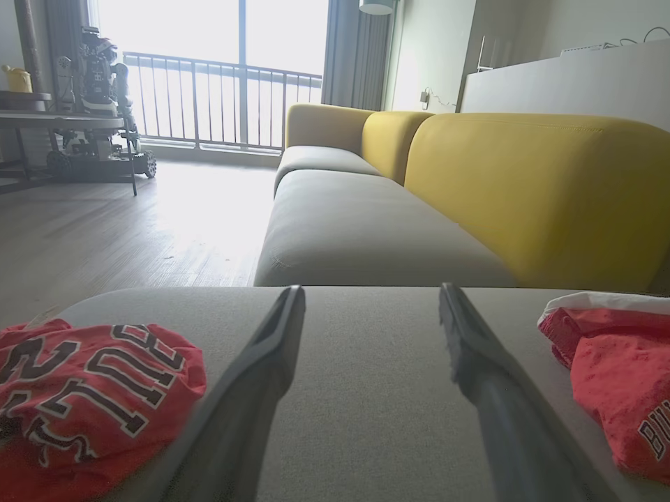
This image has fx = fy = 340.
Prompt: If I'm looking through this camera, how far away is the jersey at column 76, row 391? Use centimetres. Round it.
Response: About 22 centimetres.

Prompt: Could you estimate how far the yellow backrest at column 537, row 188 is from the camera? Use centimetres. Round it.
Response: About 70 centimetres.

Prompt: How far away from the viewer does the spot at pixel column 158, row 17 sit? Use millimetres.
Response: About 2692 millimetres.

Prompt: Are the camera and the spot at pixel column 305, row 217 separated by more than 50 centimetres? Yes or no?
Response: Yes.

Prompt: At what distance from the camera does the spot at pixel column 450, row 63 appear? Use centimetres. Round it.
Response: About 169 centimetres.

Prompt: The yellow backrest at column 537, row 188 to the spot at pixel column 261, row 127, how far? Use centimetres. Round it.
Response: About 284 centimetres.

